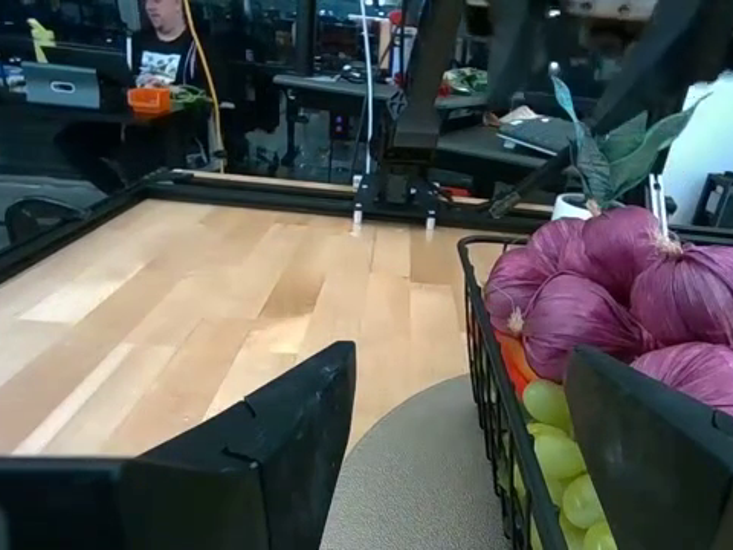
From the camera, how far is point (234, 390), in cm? 42 centimetres.
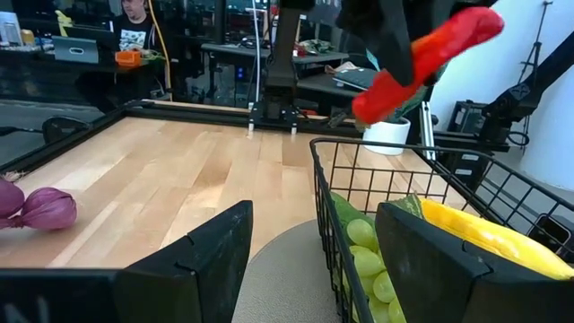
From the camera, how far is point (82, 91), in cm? 245 centimetres.
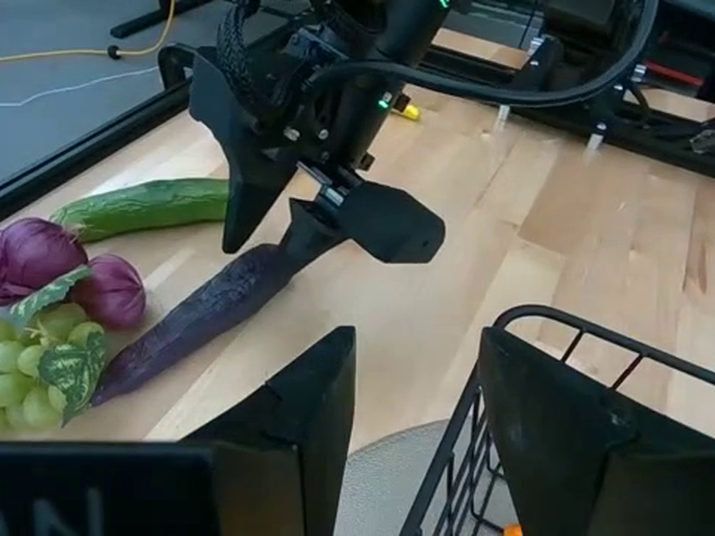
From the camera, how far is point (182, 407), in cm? 34 centimetres.
